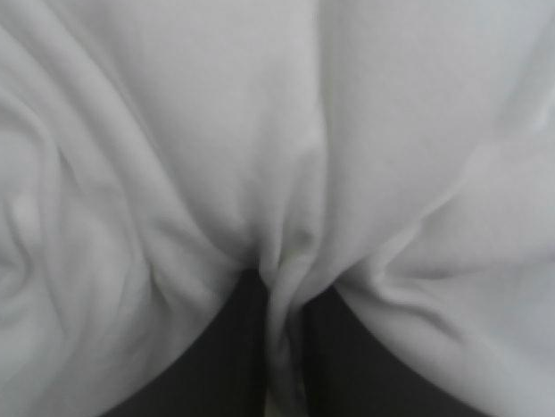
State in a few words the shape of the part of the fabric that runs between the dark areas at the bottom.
A narrow, twisted strip
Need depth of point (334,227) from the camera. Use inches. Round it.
4 inches
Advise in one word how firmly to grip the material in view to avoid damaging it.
Gently
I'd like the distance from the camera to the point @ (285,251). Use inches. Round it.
4 inches
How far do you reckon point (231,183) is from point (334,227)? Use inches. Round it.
1 inch
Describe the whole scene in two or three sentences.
Pale grey-white fabric fills almost the entire view, with soft folds converging near the lower middle. Dark shapes, probably the gripper's fingers, are at the bottom edge, with a narrow twist of the fabric running between them.
